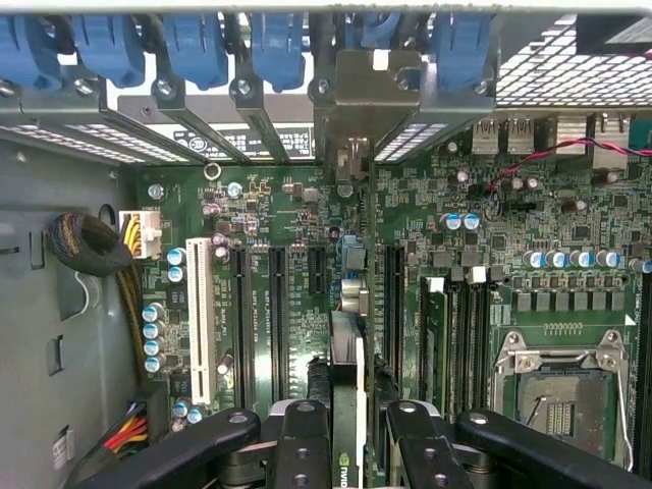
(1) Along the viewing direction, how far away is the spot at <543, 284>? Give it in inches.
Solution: about 8.6in
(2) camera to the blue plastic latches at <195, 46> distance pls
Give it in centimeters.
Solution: about 8.8cm
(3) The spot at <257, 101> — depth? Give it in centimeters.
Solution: about 10.5cm
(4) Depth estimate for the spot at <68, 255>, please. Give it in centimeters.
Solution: about 15.0cm
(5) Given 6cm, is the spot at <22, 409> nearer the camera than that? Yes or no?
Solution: no
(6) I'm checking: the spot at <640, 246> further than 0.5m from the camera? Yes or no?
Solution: no
